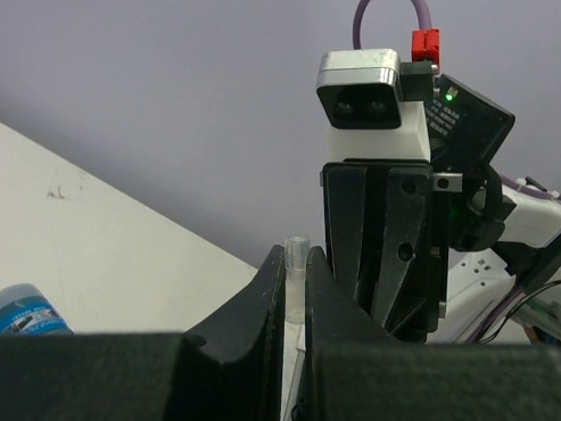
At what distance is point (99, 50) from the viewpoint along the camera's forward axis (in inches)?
29.92

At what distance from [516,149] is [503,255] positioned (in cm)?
23.8

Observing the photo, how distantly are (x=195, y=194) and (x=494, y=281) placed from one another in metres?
0.532

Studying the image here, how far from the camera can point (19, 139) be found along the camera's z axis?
0.780 meters

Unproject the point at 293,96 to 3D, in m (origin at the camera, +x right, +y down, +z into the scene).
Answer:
(0.021, -0.188, 0.728)

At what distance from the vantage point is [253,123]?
760 mm

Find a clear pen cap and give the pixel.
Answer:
(296, 266)

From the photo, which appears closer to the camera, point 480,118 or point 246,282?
point 246,282

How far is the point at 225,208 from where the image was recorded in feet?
2.720

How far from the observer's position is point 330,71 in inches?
8.62

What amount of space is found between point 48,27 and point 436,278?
780 millimetres

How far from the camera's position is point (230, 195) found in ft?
2.682

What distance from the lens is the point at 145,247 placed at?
28.09 inches

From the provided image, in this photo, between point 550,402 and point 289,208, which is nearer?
point 550,402

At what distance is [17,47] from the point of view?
0.785m

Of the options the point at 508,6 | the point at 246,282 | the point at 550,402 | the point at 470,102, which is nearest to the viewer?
the point at 550,402

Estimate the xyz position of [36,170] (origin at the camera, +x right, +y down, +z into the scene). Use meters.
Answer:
(-0.387, -0.065, 0.737)

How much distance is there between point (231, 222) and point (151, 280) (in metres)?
0.216
